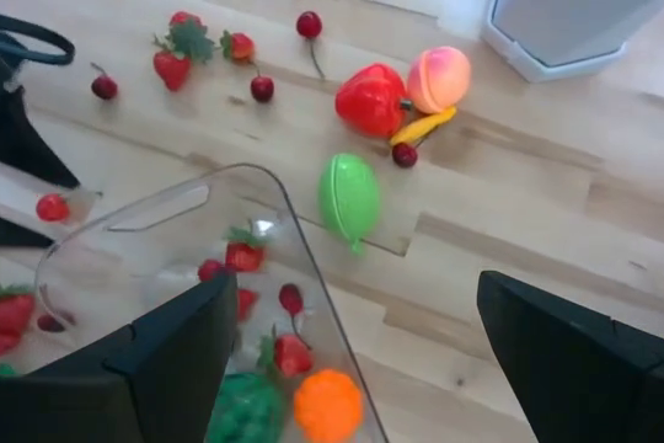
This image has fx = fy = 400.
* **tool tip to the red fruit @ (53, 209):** 35.9 cm
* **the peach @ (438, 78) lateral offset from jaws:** 7.8 cm to the right
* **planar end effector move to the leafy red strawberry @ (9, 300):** 29.0 cm to the left, 13.2 cm down
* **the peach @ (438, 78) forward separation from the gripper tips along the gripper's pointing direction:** 25.7 cm
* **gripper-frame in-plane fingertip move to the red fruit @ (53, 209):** 26.0 cm to the left, 6.3 cm down
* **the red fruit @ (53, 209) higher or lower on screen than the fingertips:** higher
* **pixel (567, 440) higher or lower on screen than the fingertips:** lower
